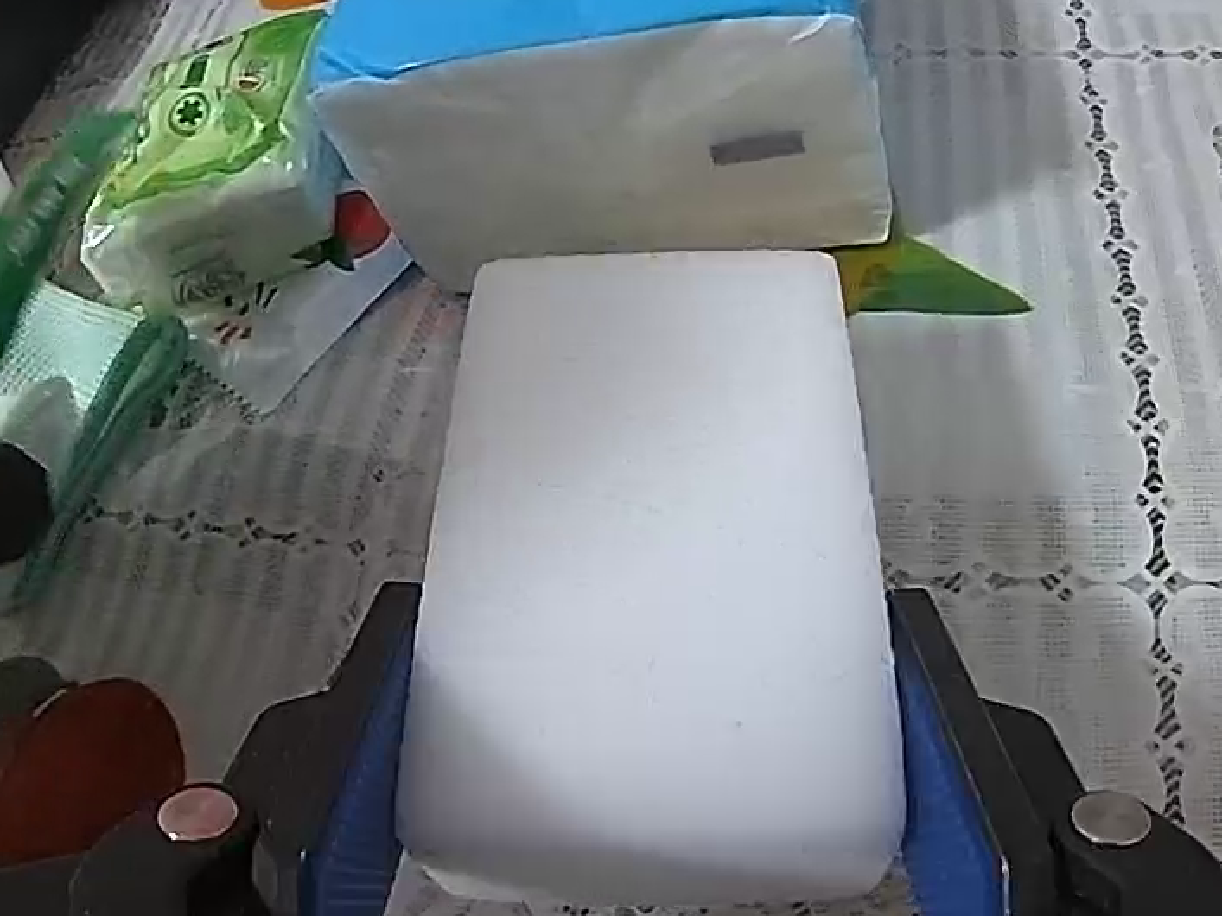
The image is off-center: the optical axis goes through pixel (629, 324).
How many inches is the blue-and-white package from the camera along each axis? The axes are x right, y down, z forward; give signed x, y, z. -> -0.4, -1.8, 6.0
